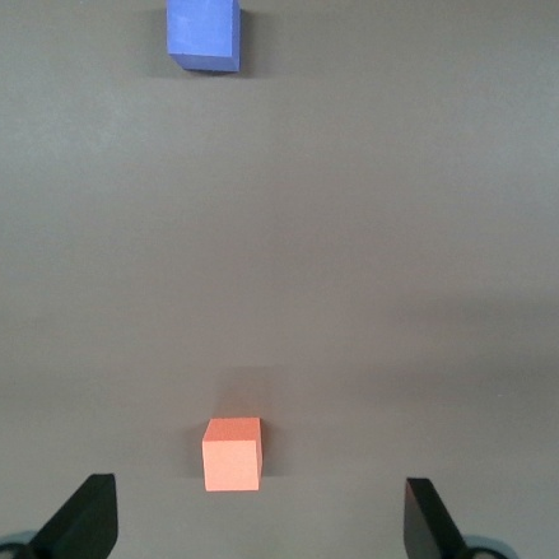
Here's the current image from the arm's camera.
1. The purple block at pixel column 203, row 33 remains still. In the picture, must the orange block at pixel column 232, row 453 travel down or up to get to it?
Up.
2. If the fingers spread to 5 centimetres, is the orange block at pixel column 232, row 453 too wide for them? Write 1 for yes and 0 for no.
1
